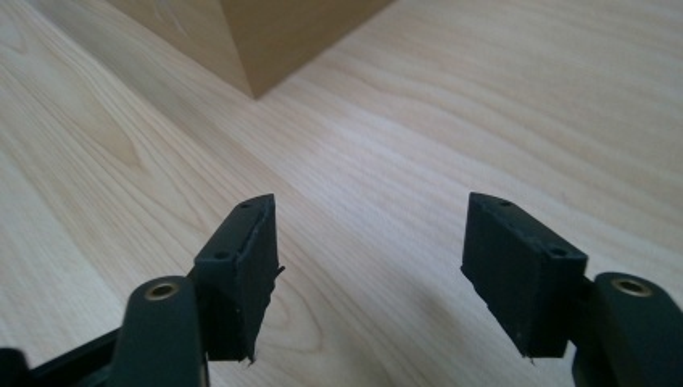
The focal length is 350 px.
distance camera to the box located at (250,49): 16.0 cm
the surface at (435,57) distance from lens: 18.9 cm
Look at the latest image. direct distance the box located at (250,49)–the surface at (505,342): 15.6 cm
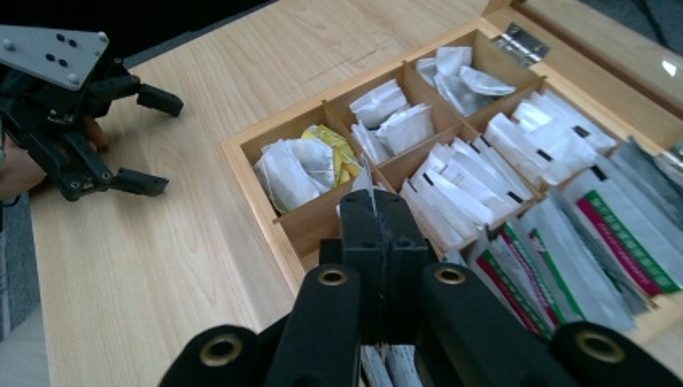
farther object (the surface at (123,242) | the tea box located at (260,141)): The surface at (123,242)
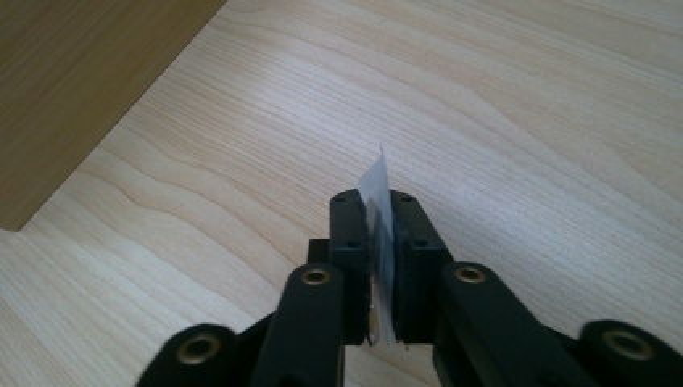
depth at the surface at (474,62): 16.8 cm
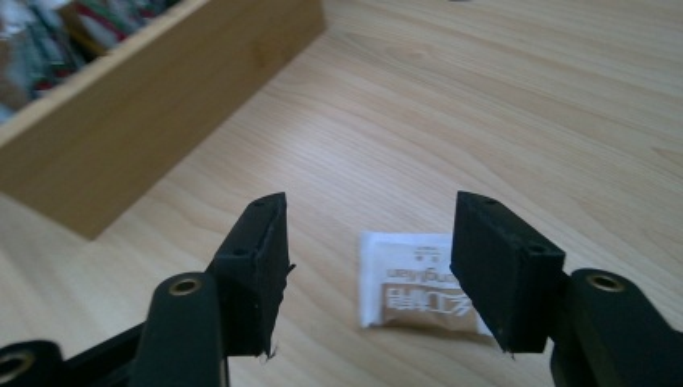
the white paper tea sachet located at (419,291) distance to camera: 16.8 cm
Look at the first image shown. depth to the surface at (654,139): 15.0 cm
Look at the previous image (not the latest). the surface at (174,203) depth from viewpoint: 16.6 cm
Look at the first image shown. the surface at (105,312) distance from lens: 12.6 cm
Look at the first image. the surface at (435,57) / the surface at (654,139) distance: 10.6 cm
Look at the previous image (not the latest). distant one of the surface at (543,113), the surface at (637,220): The surface at (543,113)
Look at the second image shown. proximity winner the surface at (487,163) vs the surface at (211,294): The surface at (487,163)
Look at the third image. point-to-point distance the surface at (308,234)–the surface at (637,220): 13.0 cm
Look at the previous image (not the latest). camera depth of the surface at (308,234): 15.1 cm
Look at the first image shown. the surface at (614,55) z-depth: 18.0 cm
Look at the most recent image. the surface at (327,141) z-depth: 22.8 cm
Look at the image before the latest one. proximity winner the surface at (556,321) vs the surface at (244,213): The surface at (556,321)
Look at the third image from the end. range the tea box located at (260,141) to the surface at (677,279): 24.4 cm
